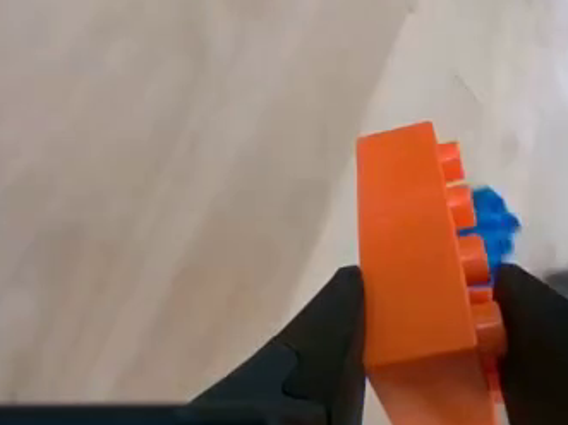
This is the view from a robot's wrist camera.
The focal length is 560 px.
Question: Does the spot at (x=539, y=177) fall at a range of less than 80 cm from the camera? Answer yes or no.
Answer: Yes.

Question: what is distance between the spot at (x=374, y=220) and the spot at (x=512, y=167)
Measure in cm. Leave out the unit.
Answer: 27.0

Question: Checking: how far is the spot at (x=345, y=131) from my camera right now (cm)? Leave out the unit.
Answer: 25.7

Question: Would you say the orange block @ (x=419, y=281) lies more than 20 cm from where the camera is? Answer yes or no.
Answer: No.

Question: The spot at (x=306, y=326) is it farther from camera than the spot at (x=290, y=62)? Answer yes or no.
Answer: No.

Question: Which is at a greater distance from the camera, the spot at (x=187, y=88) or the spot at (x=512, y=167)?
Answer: spot at (x=512, y=167)

